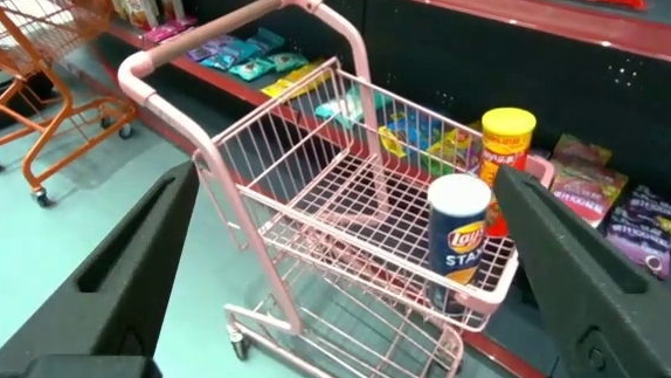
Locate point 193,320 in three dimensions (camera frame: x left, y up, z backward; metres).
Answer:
(0.442, -0.408, -1.164)

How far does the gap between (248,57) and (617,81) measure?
1.024 m

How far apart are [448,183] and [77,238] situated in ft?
5.203

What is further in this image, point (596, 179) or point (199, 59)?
point (199, 59)

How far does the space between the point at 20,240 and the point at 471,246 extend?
5.879 feet

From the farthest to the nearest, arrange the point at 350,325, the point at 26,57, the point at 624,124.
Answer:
the point at 26,57 → the point at 350,325 → the point at 624,124

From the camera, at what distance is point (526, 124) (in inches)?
20.54

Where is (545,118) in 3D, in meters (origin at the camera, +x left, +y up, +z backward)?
(-0.510, 0.170, -0.956)

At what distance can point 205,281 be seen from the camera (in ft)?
4.096

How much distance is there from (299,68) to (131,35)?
84.2 cm

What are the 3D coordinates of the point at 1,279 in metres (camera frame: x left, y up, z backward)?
(1.247, -0.336, -1.367)

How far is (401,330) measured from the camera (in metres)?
1.107

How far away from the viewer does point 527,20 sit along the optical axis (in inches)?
23.74

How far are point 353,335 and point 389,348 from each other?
109 mm

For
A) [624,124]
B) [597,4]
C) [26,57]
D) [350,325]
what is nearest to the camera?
[597,4]

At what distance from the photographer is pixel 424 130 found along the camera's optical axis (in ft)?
3.254

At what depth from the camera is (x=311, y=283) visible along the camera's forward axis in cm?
123.2

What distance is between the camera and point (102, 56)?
92.38 inches

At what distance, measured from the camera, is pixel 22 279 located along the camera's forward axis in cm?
136.6

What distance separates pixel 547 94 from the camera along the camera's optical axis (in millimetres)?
926

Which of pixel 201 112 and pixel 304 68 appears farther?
pixel 201 112

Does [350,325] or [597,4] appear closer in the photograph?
[597,4]

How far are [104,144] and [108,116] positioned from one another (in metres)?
0.196
